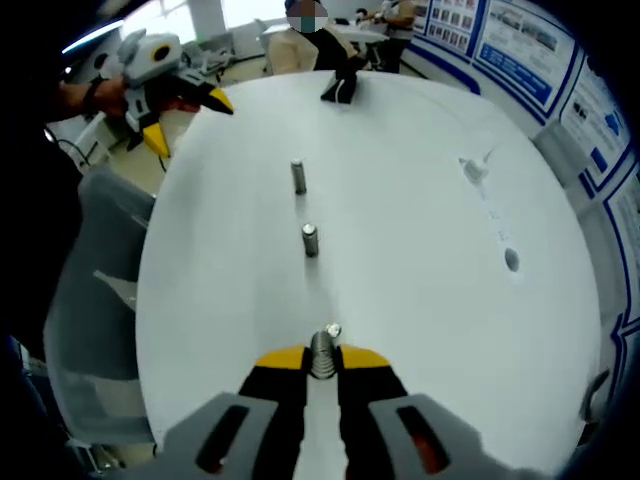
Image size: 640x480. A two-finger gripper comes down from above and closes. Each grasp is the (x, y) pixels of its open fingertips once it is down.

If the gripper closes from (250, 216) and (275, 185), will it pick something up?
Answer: No

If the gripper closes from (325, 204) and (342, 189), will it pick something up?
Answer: No

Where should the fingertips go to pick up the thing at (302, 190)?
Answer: [[280, 178], [318, 180]]

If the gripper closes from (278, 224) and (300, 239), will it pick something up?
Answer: No

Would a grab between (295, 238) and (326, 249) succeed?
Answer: Yes

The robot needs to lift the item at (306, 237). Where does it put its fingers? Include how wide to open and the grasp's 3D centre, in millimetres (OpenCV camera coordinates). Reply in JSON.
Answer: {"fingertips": [[298, 235], [323, 251]], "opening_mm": 33, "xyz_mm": [-13, -4, 222]}

